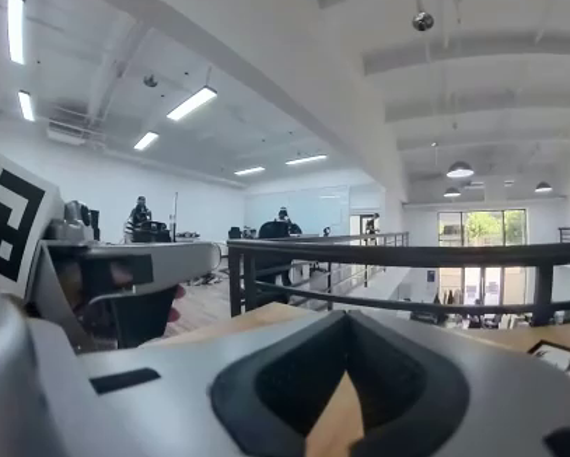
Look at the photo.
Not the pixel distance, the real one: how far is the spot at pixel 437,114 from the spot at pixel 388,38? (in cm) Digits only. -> 199.8
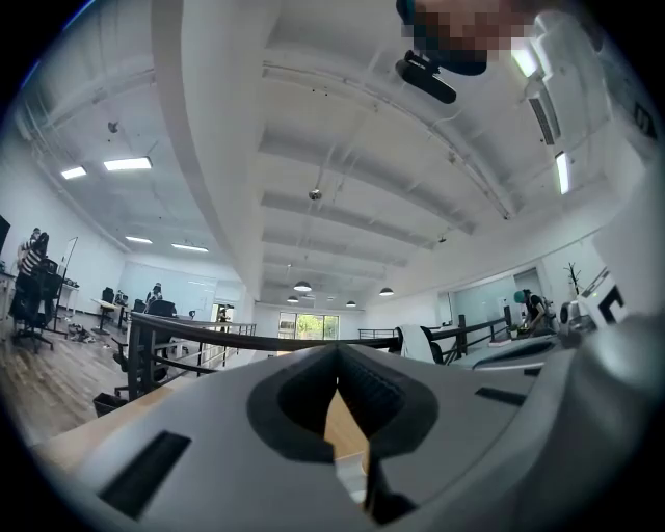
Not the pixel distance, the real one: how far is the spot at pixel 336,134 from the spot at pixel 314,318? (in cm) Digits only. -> 573.2
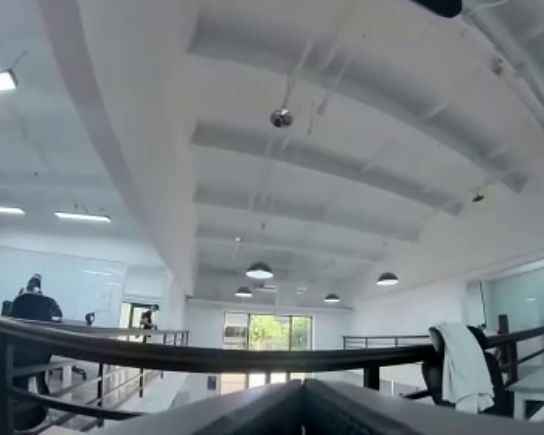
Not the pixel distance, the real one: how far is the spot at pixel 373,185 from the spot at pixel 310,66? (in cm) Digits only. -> 228.6
